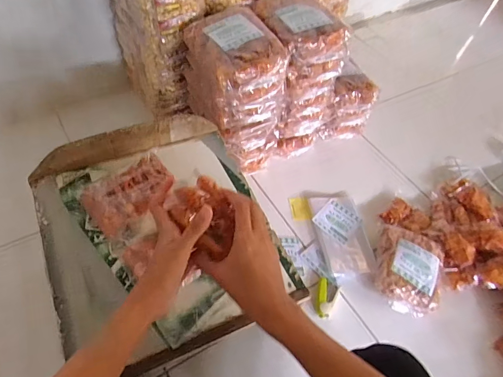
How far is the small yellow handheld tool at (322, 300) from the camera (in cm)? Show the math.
Opposite edges: (322, 277), (322, 318)
Actual size across the view ≈ 8.6 cm
Size in pixels = 318 - 277 = 41 px
Focal length ≈ 370 px
Distance from the camera = focal length × actual size / size in pixels = 370 × 8.6 / 41 = 77.6 cm
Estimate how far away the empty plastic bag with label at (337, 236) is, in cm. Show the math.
Opposite edges: (325, 194), (355, 276)
Actual size across the view ≈ 21.2 cm
Size in pixels = √((355 - 325)² + (276 - 194)²) = 87 px
Distance from the camera = focal length × actual size / size in pixels = 370 × 21.2 / 87 = 90.2 cm
